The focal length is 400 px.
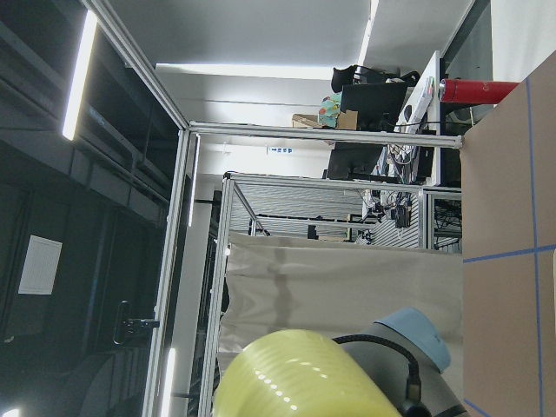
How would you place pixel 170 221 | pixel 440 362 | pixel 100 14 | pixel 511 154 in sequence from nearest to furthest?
pixel 440 362 < pixel 100 14 < pixel 511 154 < pixel 170 221

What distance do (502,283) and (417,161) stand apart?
108.3cm

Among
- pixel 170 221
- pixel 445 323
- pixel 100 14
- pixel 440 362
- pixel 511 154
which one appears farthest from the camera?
pixel 445 323

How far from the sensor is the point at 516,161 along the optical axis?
0.946 meters

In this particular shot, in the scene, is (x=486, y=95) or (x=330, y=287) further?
(x=330, y=287)

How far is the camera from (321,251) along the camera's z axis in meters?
1.815

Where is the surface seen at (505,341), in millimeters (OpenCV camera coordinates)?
(531, 316, 941)

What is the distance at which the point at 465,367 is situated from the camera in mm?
1158

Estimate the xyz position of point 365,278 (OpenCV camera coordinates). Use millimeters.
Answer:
(382, 316, 1779)

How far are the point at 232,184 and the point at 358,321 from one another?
865mm

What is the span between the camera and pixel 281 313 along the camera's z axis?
1.801 m

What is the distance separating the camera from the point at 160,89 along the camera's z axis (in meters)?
1.082

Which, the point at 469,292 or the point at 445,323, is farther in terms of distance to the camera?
the point at 445,323

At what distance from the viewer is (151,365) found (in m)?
1.205

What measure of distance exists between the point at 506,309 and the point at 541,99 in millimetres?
482

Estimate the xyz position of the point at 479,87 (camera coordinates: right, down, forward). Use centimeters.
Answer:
(56.4, -33.7, 112.7)

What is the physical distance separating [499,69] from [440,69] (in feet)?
2.490

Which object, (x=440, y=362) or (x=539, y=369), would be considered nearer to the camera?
(x=440, y=362)

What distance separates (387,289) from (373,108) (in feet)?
3.087

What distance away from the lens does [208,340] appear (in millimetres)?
1778

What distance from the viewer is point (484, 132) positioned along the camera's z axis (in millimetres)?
1136

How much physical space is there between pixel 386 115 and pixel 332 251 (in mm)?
820

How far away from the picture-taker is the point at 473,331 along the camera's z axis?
3.680 ft
